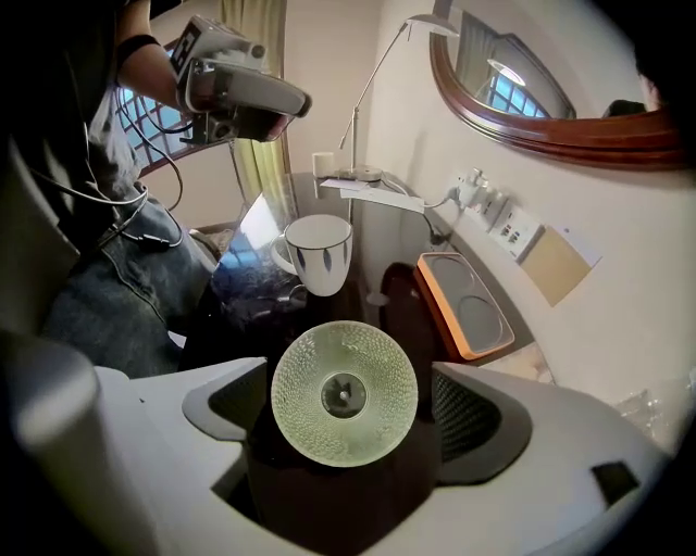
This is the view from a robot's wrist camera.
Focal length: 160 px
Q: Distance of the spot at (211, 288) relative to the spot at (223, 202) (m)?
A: About 1.706 m apart.
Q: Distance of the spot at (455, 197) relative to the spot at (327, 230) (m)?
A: About 0.379 m apart.
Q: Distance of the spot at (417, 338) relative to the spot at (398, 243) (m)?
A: About 0.201 m apart.
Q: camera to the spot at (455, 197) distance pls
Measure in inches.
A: It's roughly 14.3 in from the lens.
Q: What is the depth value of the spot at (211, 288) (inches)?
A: That's 8.7 in.
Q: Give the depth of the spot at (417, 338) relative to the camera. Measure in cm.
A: Depth: 19.8 cm.
